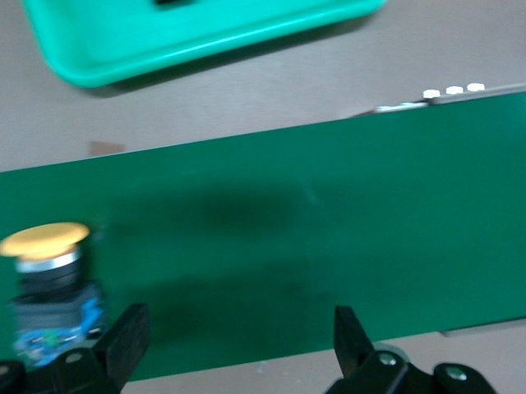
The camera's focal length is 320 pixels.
Approach-axis distance from fingertips to the green tray @ column 205, row 41, please. Answer in mm. Answer in JSON. Answer: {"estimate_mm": 83}
The green tray @ column 205, row 41, left or right of the fingertips, and how much in mm? Answer in JSON. Count right as positive. Answer: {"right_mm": -31}
Quick one: in the hand's frame, is the green tray @ column 205, row 41 up or down from the tool line, and how far in mm? Answer in JSON. Positive means down. Answer: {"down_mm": -164}
